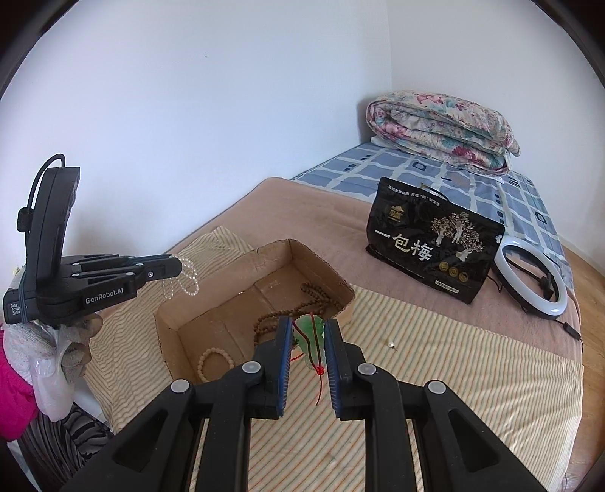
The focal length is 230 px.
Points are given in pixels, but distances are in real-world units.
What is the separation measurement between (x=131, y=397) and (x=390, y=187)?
566mm

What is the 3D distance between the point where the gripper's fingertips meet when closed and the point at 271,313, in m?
0.232

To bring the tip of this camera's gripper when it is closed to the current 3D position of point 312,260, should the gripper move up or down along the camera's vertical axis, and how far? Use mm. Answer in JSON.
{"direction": "up", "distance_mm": 41}

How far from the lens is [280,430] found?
0.763 ft

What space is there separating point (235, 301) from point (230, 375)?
12.79 inches

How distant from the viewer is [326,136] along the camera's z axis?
0.843 meters

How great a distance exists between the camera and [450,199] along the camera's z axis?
627 millimetres

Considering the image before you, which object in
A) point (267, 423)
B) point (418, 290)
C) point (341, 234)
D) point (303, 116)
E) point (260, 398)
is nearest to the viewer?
point (260, 398)

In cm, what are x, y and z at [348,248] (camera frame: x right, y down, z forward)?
(9.0, -3.0, 46.6)

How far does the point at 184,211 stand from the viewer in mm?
525

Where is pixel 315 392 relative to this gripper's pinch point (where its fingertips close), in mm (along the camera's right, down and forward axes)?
(13, 129, 138)

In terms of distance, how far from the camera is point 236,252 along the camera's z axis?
0.472 meters

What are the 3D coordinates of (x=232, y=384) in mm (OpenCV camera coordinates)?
(-23, 38, 64)

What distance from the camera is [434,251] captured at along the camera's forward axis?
1.153 ft

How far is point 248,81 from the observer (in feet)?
1.578

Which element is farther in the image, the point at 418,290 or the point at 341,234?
the point at 341,234

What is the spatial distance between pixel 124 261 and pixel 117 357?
27.7 cm

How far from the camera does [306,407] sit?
0.253 meters

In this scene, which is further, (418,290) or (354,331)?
(418,290)

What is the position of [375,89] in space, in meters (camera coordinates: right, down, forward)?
(0.389, -0.951, 0.972)

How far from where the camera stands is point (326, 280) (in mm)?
359

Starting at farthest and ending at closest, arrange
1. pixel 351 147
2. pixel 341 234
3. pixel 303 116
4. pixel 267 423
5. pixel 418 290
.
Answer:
1. pixel 351 147
2. pixel 303 116
3. pixel 341 234
4. pixel 418 290
5. pixel 267 423

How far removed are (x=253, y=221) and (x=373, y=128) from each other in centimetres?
82.4

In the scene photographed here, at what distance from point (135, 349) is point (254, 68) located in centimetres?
72.7

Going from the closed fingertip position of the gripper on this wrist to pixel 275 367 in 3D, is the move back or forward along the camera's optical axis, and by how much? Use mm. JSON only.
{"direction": "back", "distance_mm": 53}

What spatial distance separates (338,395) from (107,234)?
1.809 feet

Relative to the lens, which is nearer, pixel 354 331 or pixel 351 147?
pixel 354 331
